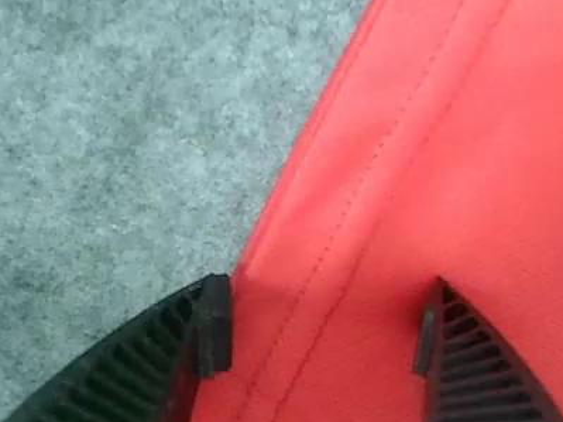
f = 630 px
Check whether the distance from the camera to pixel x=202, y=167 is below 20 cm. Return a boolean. true
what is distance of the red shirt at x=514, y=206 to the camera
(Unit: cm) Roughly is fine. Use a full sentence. From the viewpoint of this photo, the red shirt at x=514, y=206 is 12 cm away.
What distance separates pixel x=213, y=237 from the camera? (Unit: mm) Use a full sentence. Along the camera's viewing axis, pixel x=213, y=237 is 126 mm out.
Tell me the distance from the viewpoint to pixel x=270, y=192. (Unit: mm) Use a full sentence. From the viewpoint of this photo, pixel x=270, y=192 is 124 mm away.
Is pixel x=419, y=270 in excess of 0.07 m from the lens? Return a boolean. true
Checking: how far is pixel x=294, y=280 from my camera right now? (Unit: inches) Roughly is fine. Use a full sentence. The distance between the lens and pixel x=294, y=280 is 5 in.
